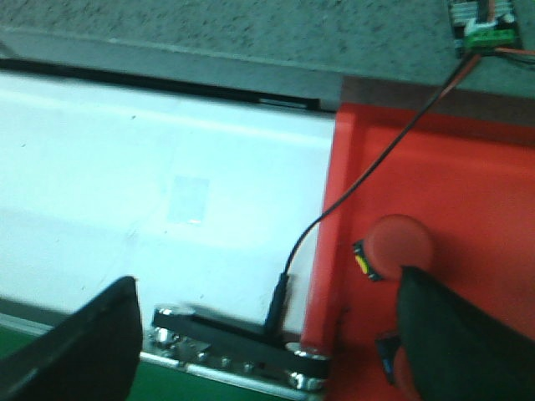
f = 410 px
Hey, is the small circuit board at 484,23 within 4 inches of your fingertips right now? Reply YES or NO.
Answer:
NO.
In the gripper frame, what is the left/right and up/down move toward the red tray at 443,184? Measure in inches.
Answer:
5.2 inches to the right / 1.2 inches down.
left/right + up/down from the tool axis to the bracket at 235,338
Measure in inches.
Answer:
0.8 inches to the left / 3.9 inches down.
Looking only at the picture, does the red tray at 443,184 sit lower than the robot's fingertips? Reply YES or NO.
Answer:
NO.
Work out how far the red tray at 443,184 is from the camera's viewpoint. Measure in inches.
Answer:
12.1 inches.
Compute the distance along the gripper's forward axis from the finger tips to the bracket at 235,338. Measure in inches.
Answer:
4.0 inches.
